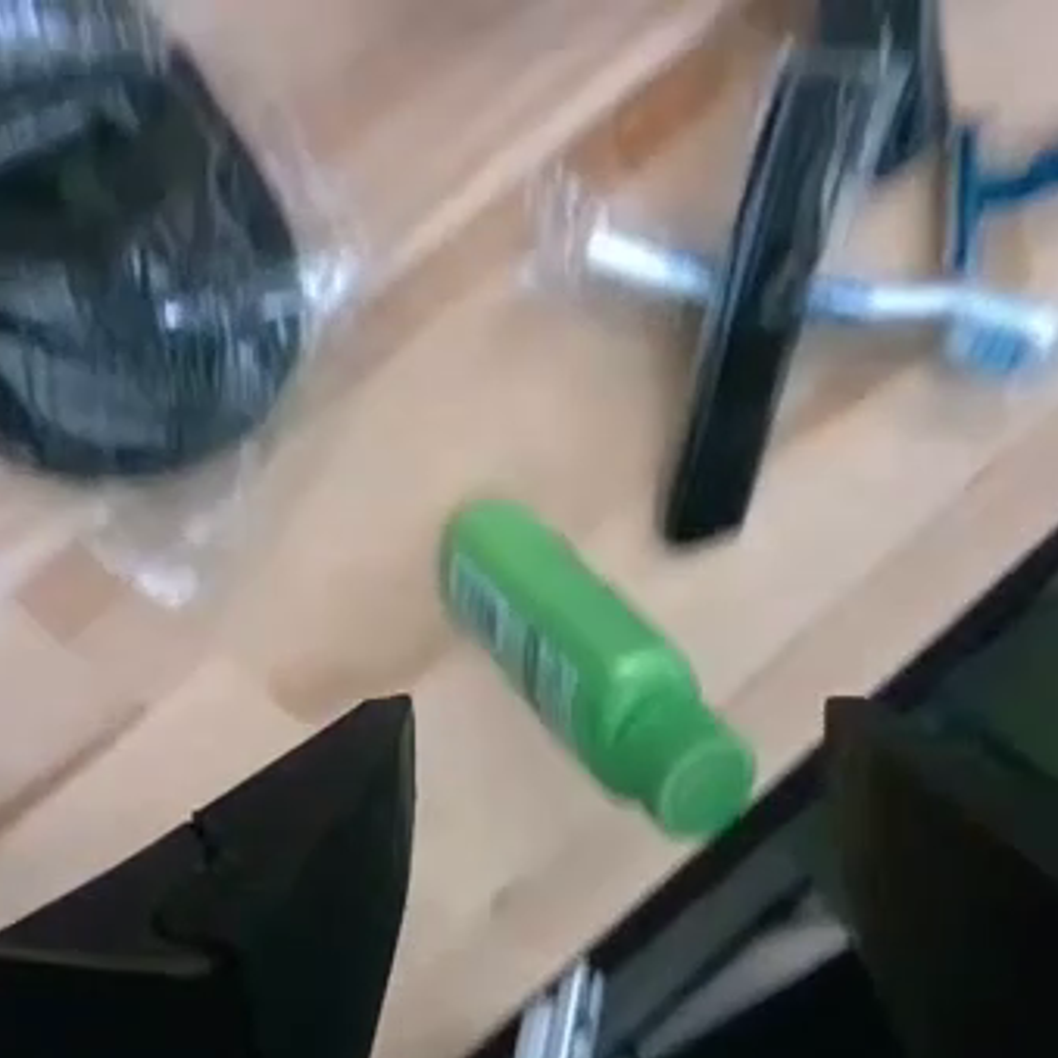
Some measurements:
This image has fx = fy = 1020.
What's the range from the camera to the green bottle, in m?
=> 0.202 m
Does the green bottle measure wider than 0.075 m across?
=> no
